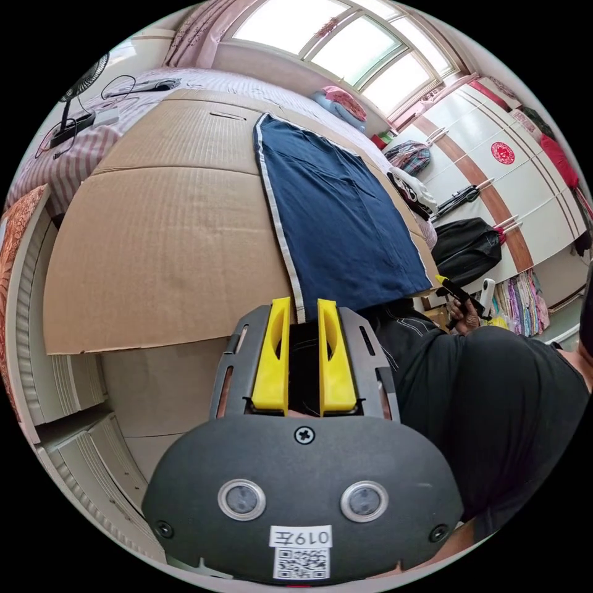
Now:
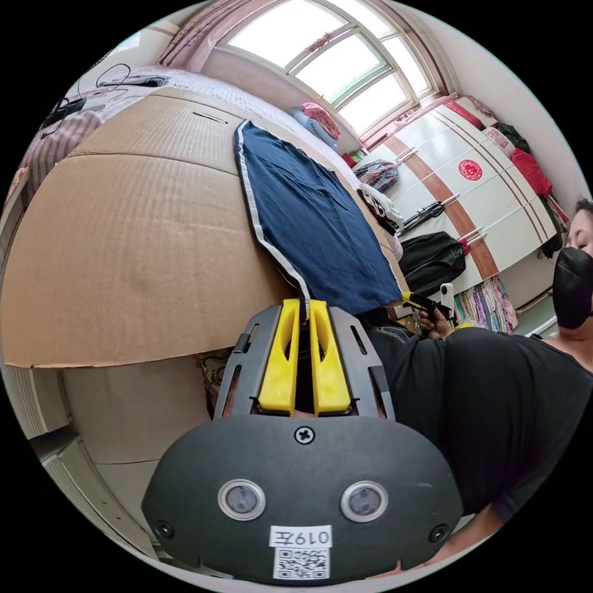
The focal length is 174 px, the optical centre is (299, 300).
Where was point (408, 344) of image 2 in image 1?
[425, 338]
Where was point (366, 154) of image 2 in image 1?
[396, 135]
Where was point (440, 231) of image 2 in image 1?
[476, 217]
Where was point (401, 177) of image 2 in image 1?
[433, 159]
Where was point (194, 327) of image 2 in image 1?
[222, 315]
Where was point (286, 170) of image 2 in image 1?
[307, 162]
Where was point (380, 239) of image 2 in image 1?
[411, 226]
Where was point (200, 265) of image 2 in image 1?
[227, 264]
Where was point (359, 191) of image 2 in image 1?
[389, 174]
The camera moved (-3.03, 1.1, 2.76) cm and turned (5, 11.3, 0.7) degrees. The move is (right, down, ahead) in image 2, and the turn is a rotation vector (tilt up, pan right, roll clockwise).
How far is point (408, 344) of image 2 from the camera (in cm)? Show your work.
Same point in image 1: (425, 338)
Lens distortion: too large to triangulate
Depth by eye ≈ 35.8 cm
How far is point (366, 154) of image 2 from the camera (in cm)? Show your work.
Same point in image 1: (396, 135)
Lens distortion: too large to triangulate
Depth by eye ≈ 283.8 cm
